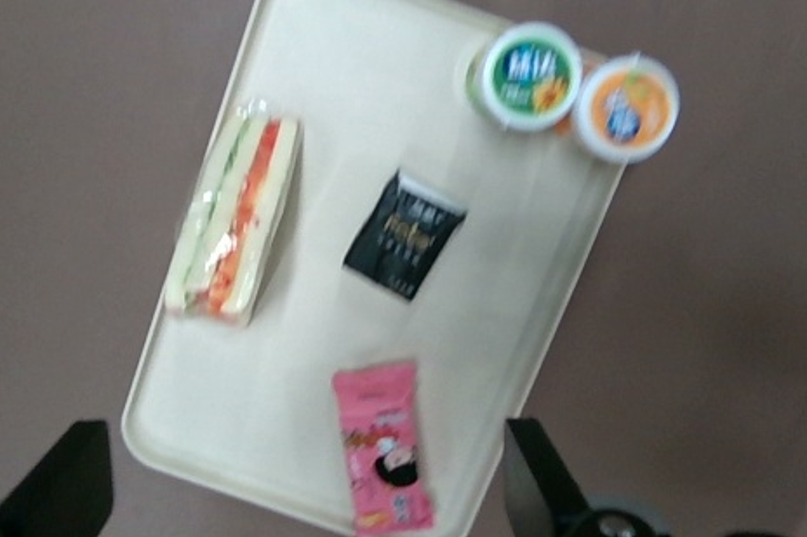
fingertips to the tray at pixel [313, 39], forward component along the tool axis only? 30.9 centimeters in the pointing direction.
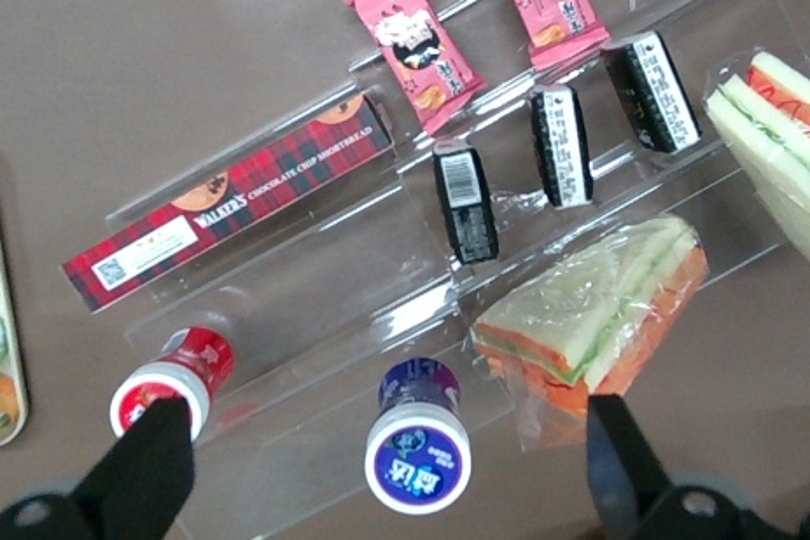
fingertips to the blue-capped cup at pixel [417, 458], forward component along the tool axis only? 17.2 centimeters in the pointing direction.
